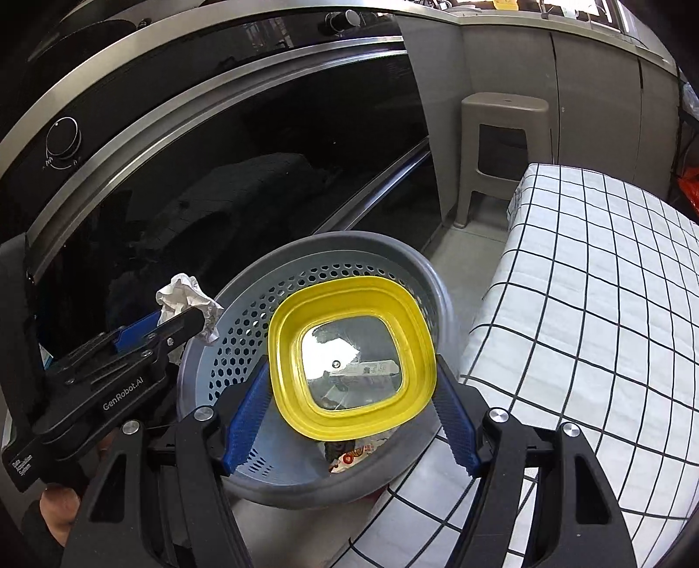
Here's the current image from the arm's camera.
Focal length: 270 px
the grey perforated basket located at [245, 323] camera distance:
0.31 m
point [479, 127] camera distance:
0.61 m
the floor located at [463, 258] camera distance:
0.82 m
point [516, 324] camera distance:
0.18 m
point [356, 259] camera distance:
0.29 m
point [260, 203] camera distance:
0.35 m
